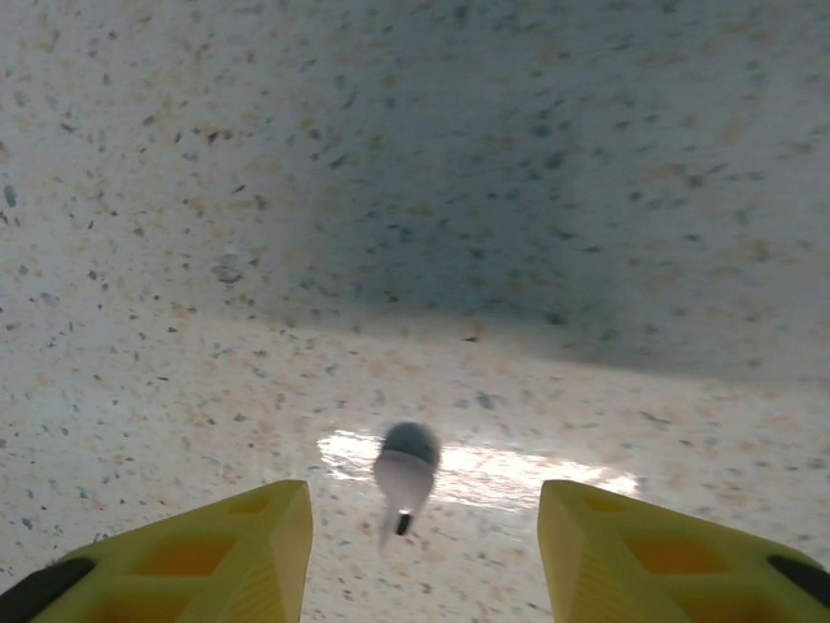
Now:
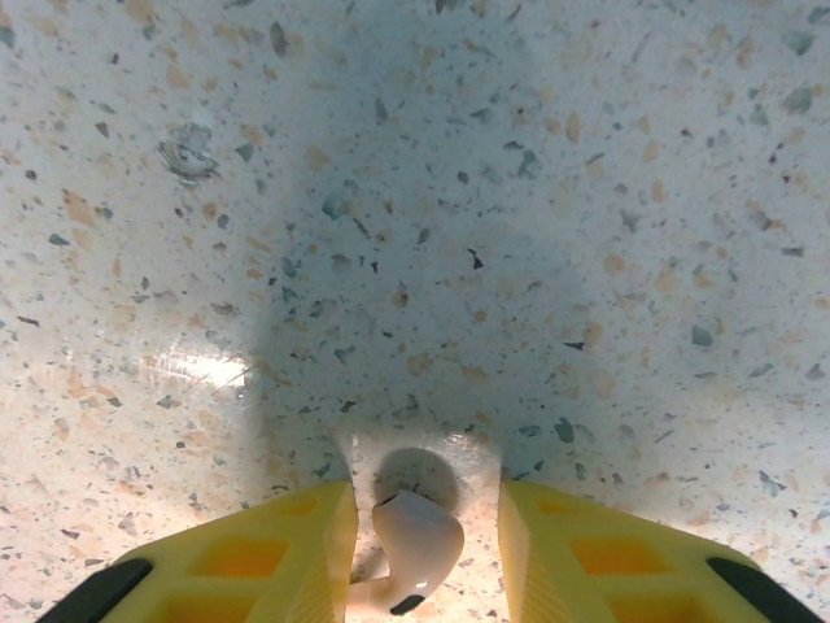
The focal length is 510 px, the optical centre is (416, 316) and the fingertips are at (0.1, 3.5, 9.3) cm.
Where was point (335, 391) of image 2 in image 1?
[333, 395]
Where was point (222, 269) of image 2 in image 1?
[255, 330]
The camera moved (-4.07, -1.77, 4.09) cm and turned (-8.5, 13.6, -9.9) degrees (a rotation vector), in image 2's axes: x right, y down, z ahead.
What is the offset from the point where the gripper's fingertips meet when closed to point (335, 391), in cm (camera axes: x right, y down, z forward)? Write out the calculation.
Match in image 1: (333, 395)
Lens distortion: small
Without the rotation = (333, 395) rotated by (8.5, -13.6, 9.9) degrees = (196, 294)
Shift in x = 196 - 335 = -139 px
Pixels from centre = 196 - 416 = -220 px
Depth = (focal length × move right - pixels from centre × move ahead) / shift = (510 × (-4.07) - (-220) × 4.09) / (-139) = (-2075.7 - (-899.8)) / (-139) = -1175.9 / (-139) = 8.5 cm
Right of the camera = (x - centre x) × depth / focal length = (335 - 416) × 8.5 / 510 = -1.4 cm
Down from the camera = (y - centre y) × depth / focal length = (391 - 316) × 8.5 / 510 = 1.2 cm
From the fingertips = (right, down, depth) - fingertips = (-1.4, 1.2, 8.5) - (0.1, 3.5, 9.3) = (-1.5, -2.3, -0.8) cm
Is that point where the fingertips would close? no
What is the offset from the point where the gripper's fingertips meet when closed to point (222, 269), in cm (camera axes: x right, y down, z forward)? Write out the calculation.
Match in image 1: (255, 330)
Lens distortion: small
Without the rotation = (255, 330) rotated by (8.5, -13.6, 9.9) degrees = (113, 208)
Shift in x = 113 - 222 = -109 px
Pixels from centre = 113 - 416 = -303 px
Depth = (focal length × move right - pixels from centre × move ahead) / shift = (510 × (-4.07) - (-303) × 4.09) / (-109) = (-2075.7 - (-1239.27)) / (-109) = -836.43 / (-109) = 7.7 cm
Right of the camera = (x - centre x) × depth / focal length = (222 - 416) × 7.7 / 510 = -2.9 cm
Down from the camera = (y - centre y) × depth / focal length = (269 - 316) × 7.7 / 510 = -0.7 cm
From the fingertips = (right, down, depth) - fingertips = (-2.9, -0.7, 7.7) - (0.1, 3.5, 9.3) = (-3.0, -4.2, -1.6) cm
Is that point where the fingertips would close? no
